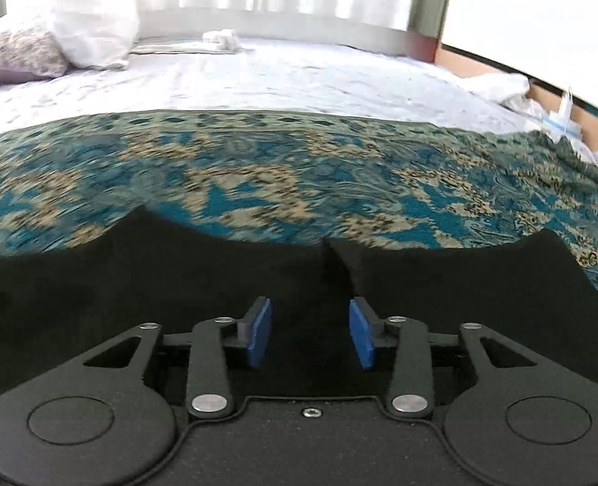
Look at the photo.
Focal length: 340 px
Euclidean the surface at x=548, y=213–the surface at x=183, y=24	149 centimeters
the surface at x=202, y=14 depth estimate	120 centimeters
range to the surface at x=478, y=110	74 centimeters
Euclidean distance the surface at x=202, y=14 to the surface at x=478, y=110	119 centimeters
